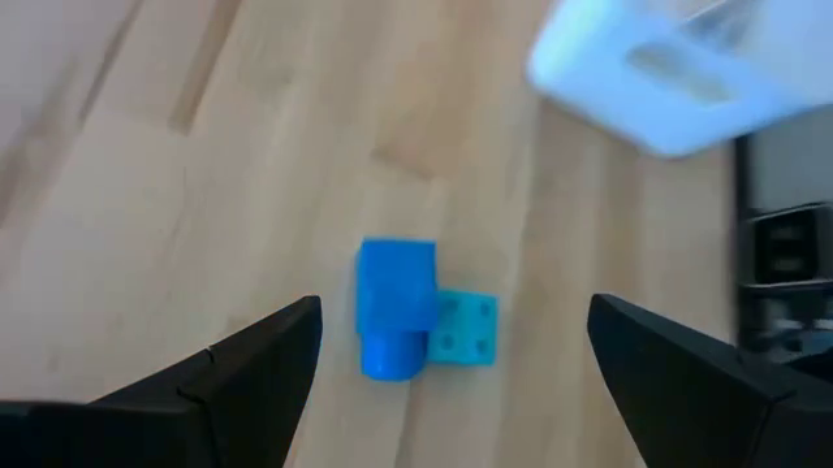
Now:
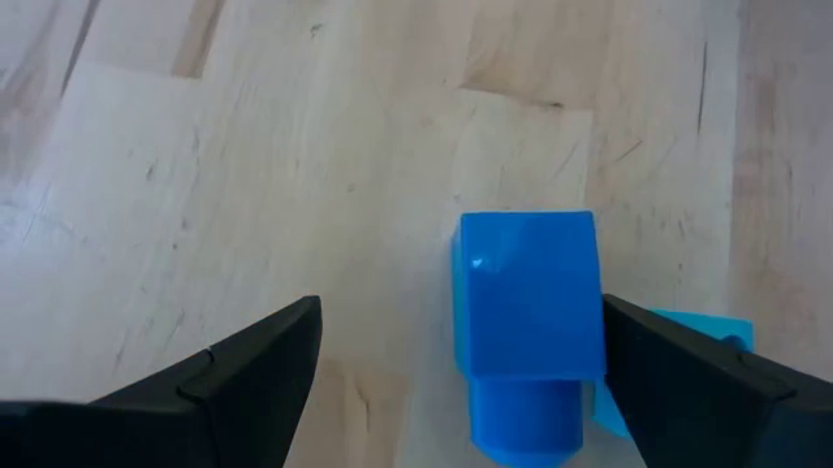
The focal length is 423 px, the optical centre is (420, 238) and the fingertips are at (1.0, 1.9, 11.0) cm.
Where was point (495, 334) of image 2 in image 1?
[379, 307]
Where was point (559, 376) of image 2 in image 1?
[413, 329]
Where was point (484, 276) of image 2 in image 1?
[374, 277]
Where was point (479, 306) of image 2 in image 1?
[371, 292]
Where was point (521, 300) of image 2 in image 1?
[393, 290]
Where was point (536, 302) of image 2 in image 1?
[401, 291]
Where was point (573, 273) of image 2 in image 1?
[421, 277]
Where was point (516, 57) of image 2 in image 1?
[406, 143]
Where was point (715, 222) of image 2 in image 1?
[510, 252]
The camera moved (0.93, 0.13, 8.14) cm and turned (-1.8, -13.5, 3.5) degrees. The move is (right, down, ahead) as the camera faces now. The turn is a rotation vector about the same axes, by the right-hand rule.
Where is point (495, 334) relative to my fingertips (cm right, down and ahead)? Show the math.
Match in image 1: (379, 307)
Lens distortion: small
Corrected for the turn = (379, 307) rotated by (1.8, 13.5, -3.5) degrees = (483, 293)
Shift in y = 293 - 334 = -41 px
Pixels from centre = 293 - 238 = 55 px
Depth = (focal length × move down - pixels from centre × move ahead) / shift = (423 × 0.13 - 55 × 8.14) / (-41) = (54.99 - 447.7) / (-41) = -392.71 / (-41) = 9.6 cm
Right of the camera = (x - centre x) × depth / focal length = (495 - 420) × 9.6 / 423 = 1.7 cm
Down from the camera = (y - centre y) × depth / focal length = (334 - 238) × 9.6 / 423 = 2.2 cm
From the fingertips = (right, down, depth) - fingertips = (1.7, 2.2, 9.6) - (1.0, 1.9, 11.0) = (0.7, 0.3, -1.4) cm
If I closed now, would that point be between the fingertips? yes
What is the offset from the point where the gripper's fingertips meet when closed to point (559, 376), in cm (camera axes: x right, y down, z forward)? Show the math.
Match in image 1: (413, 329)
Lens distortion: small
Corrected for the turn = (413, 329) rotated by (1.8, 13.5, -3.5) degrees = (519, 314)
Shift in y = 314 - 376 = -62 px
Pixels from centre = 314 - 238 = 76 px
Depth = (focal length × move down - pixels from centre × move ahead) / shift = (423 × 0.13 - 76 × 8.14) / (-62) = (54.99 - 618.64) / (-62) = -563.65 / (-62) = 9.1 cm
Right of the camera = (x - centre x) × depth / focal length = (559 - 420) × 9.1 / 423 = 3.0 cm
Down from the camera = (y - centre y) × depth / focal length = (376 - 238) × 9.1 / 423 = 3.0 cm
From the fingertips = (right, down, depth) - fingertips = (3.0, 3.0, 9.1) - (1.0, 1.9, 11.0) = (2.0, 1.1, -1.9) cm
If I closed now, would that point be between the fingertips? maybe
